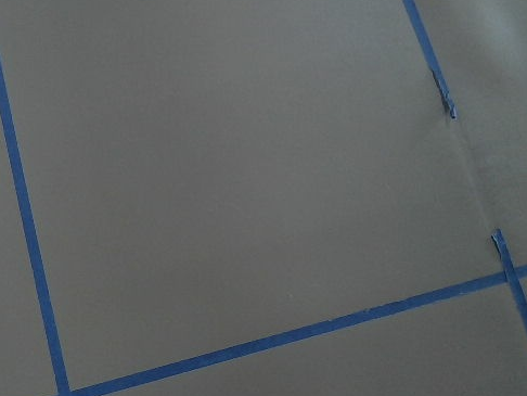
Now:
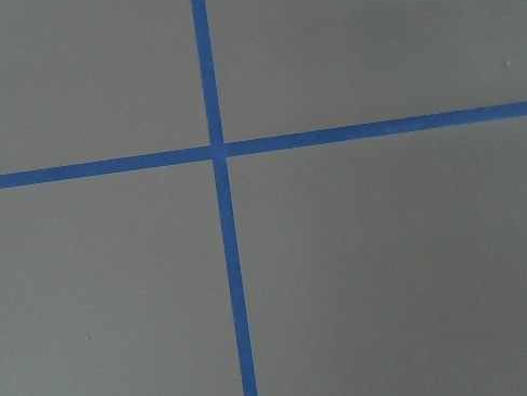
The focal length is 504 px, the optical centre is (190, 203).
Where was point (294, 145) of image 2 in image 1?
[129, 386]
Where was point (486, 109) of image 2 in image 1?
[280, 335]
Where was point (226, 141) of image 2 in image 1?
[71, 389]
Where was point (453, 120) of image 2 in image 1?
[255, 348]
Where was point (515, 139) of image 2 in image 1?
[308, 357]
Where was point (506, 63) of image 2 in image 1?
[289, 296]
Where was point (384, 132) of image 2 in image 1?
[201, 365]
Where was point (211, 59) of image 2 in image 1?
[53, 320]
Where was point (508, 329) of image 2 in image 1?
out of view
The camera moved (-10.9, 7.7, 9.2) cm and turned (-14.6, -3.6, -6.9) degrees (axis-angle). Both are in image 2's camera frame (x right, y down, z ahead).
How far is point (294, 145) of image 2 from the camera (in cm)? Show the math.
In image 1: (129, 386)
Lens distortion: small
Without the rotation = (129, 386) rotated by (14.6, 3.6, 6.9) degrees = (151, 244)
Disparity in x = 151 - 294 = -143 px
Pixels from centre = 151 - 190 = -39 px
Depth = (focal length · move right - pixels from centre · move ahead) / disparity = (504 · (-10.9) - (-39) · 9.2) / (-143) = (-5493.6 - (-358.8)) / (-143) = -5134.8 / (-143) = 35.9 cm
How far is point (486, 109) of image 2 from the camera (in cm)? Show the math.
In image 1: (280, 335)
Lens distortion: small
Without the rotation = (280, 335) rotated by (14.6, 3.6, 6.9) degrees = (301, 216)
Disparity in x = 301 - 486 = -185 px
Pixels from centre = 301 - 190 = 111 px
Depth = (focal length · move right - pixels from centre · move ahead) / disparity = (504 · (-10.9) - 111 · 9.2) / (-185) = (-5493.6 - 1021.2) / (-185) = -6514.8 / (-185) = 35.2 cm
